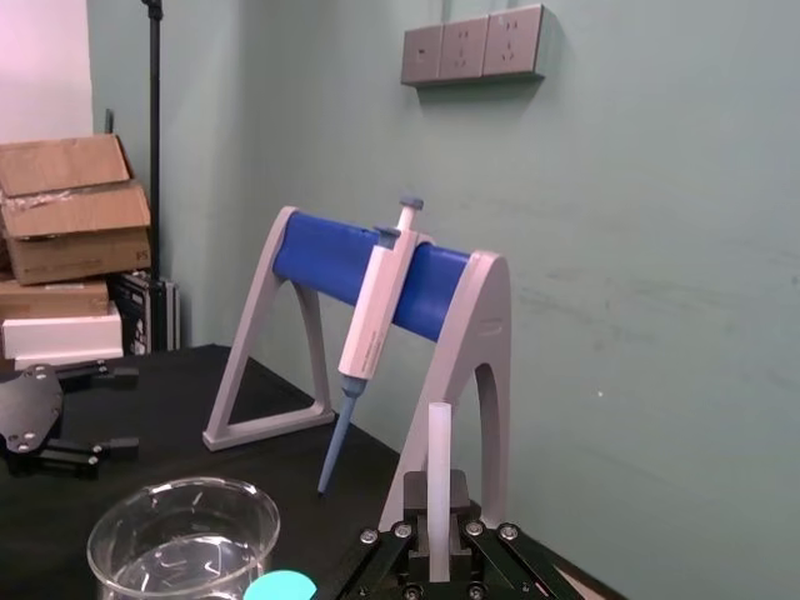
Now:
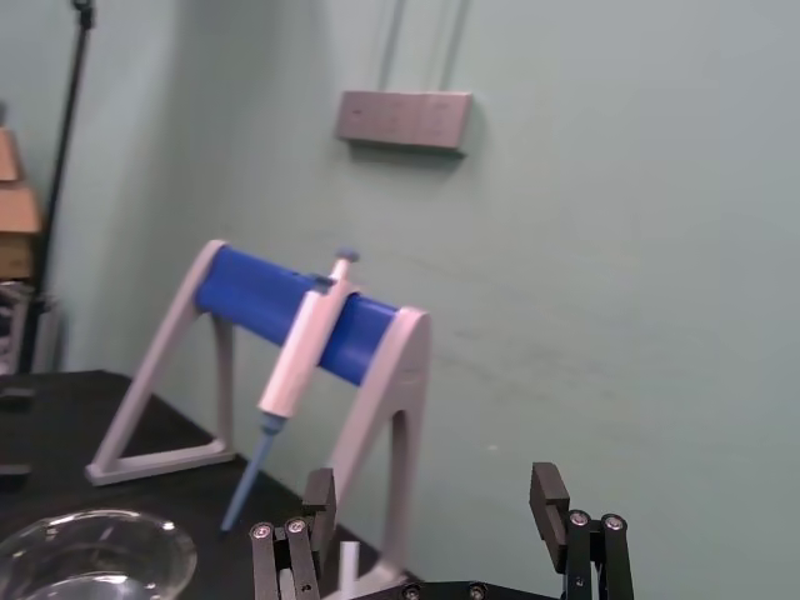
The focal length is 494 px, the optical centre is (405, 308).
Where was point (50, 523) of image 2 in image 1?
[152, 490]
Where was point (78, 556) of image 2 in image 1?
[179, 520]
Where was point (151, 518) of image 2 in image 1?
[237, 483]
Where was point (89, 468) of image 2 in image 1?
[205, 434]
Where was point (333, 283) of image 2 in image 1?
[398, 234]
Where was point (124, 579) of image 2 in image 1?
[221, 540]
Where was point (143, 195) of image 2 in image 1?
[231, 176]
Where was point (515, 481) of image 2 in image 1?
[628, 430]
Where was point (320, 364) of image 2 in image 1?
[394, 321]
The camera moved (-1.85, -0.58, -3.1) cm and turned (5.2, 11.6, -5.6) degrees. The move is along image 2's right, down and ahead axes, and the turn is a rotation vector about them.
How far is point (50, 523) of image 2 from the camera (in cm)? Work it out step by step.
Match in image 1: (152, 490)
Lens distortion: small
Corrected for the turn = (152, 490) rotated by (-5.2, -11.6, 5.6) degrees = (-29, 538)
Shift in x = -29 - 50 = -79 px
Pixels from centre = -29 - 405 = -434 px
Depth = (focal length × move right - pixels from centre × move ahead) / shift = (494 × (-1.85) - (-434) × (-3.1)) / (-79) = (-913.9 - 1345.4) / (-79) = -2259.3 / (-79) = 28.6 cm
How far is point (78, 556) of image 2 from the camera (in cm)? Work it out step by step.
Match in image 1: (179, 520)
Lens distortion: small
Corrected for the turn = (179, 520) rotated by (-5.2, -11.6, 5.6) degrees = (2, 576)
Shift in x = 2 - 78 = -76 px
Pixels from centre = 2 - 405 = -403 px
Depth = (focal length × move right - pixels from centre × move ahead) / shift = (494 × (-1.85) - (-403) × (-3.1)) / (-76) = (-913.9 - 1249.3) / (-76) = -2163.2 / (-76) = 28.5 cm
